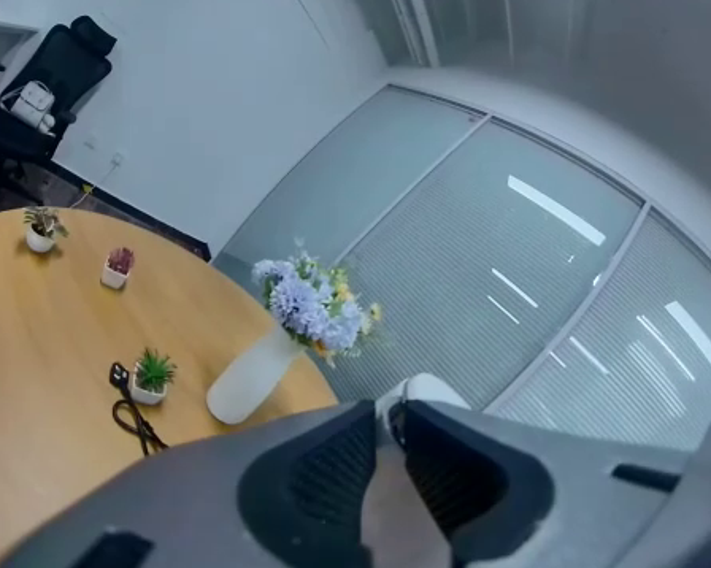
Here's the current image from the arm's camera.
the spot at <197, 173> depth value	164 cm
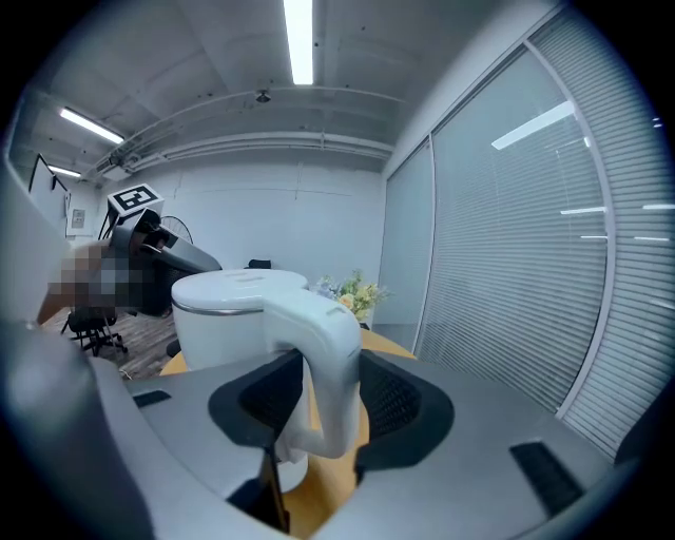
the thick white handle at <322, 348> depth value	9 cm
